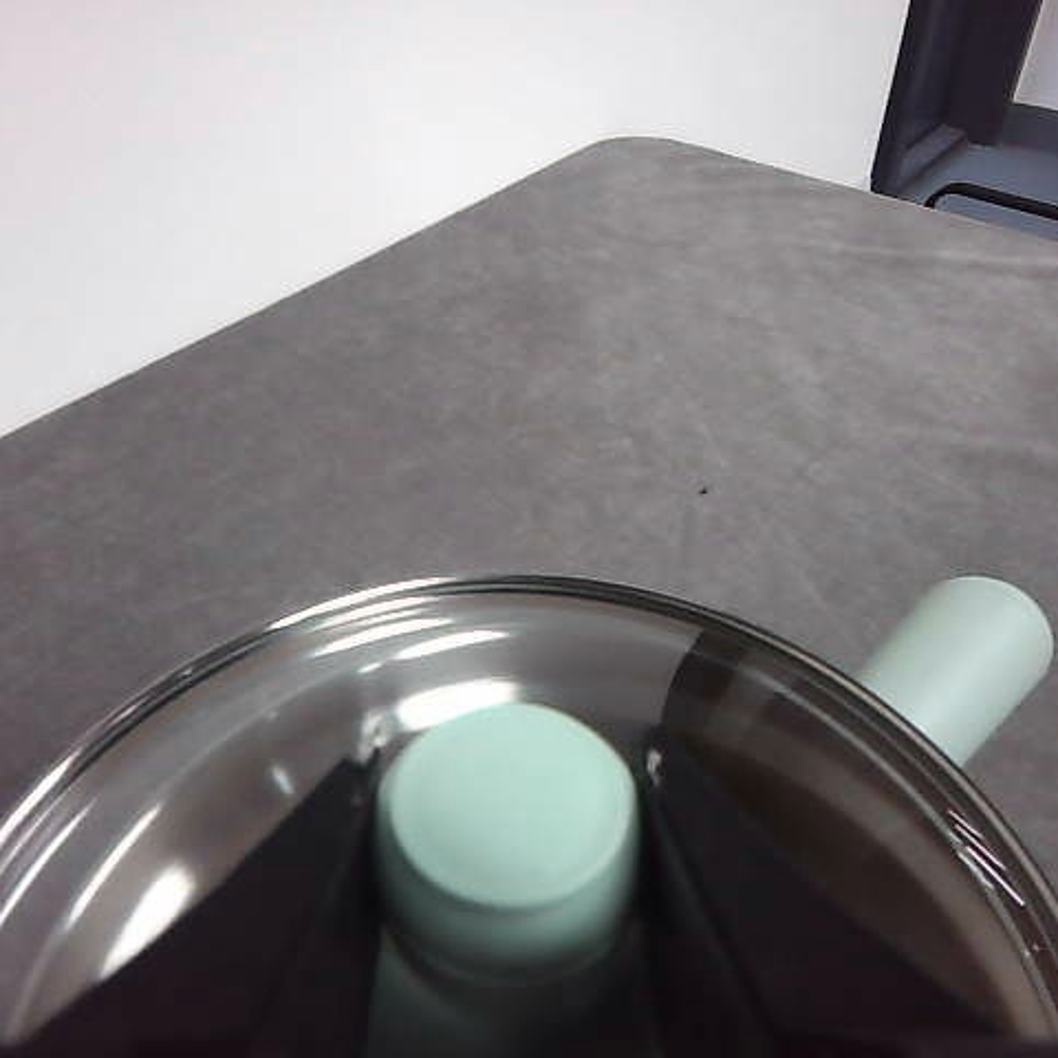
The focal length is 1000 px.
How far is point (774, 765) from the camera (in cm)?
17.1
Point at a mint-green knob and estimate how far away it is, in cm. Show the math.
Location: (508, 810)
Opposite edges: (506, 706), (506, 979)
Size in pixels = 979 − 706 = 273 px
True size ≈ 2.9 cm
Distance from the camera = focal length × true size ÷ size in pixels = 1000 × 2.9 ÷ 273 = 10.6 cm
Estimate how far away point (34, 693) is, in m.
0.368
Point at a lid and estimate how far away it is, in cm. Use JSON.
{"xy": [175, 787], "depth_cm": 16.6}
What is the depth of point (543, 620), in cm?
19.2
